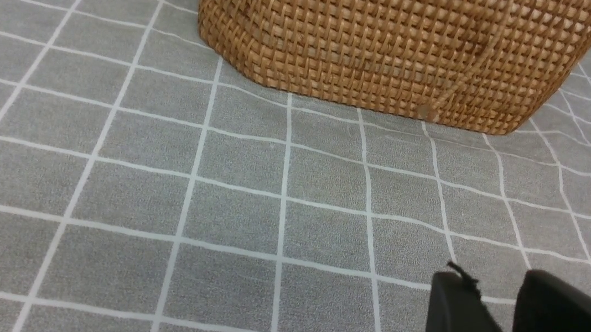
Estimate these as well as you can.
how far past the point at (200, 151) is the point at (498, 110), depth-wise 7.6 centimetres
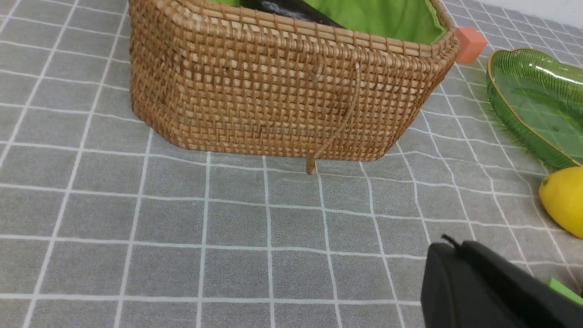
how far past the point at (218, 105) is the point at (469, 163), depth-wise 12.6 centimetres
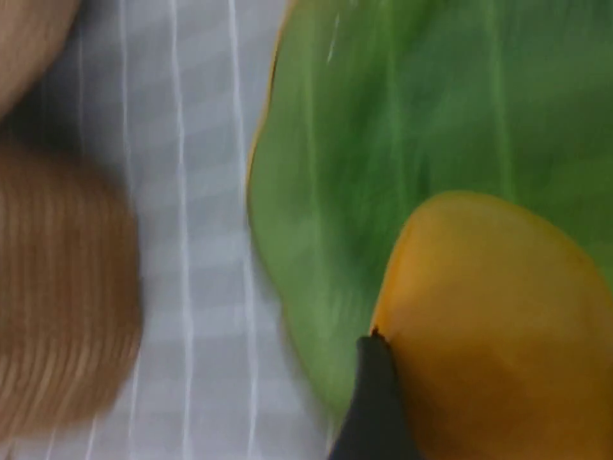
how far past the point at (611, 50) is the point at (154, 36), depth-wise 14.9 centimetres
